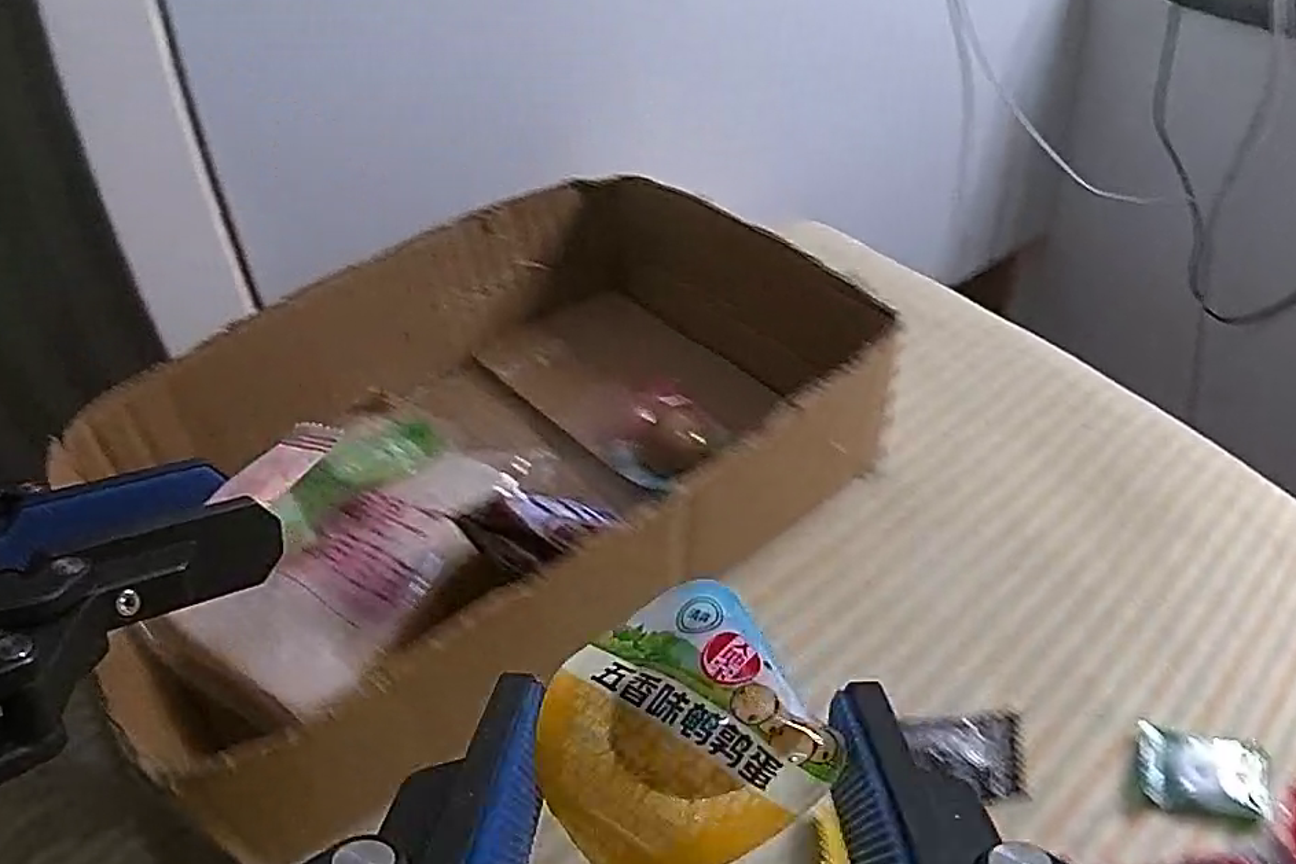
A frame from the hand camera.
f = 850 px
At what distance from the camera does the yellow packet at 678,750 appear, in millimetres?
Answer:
105 millimetres.
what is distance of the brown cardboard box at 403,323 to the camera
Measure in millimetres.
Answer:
325 millimetres.
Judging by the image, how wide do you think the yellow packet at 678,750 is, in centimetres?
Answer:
3.6 centimetres.
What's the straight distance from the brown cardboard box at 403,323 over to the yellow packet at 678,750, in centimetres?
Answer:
26.6 centimetres.
